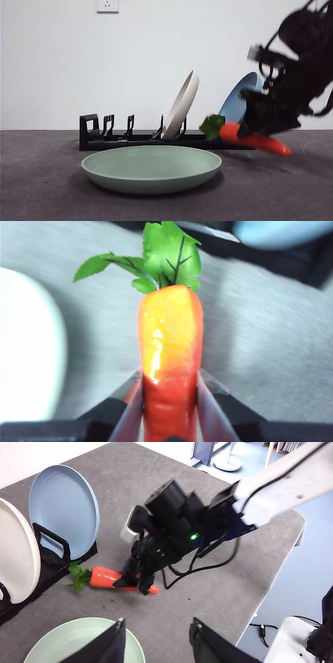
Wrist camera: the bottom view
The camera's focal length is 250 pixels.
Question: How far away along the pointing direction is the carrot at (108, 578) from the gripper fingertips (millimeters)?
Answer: 385 millimeters

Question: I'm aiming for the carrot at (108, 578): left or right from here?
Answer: left

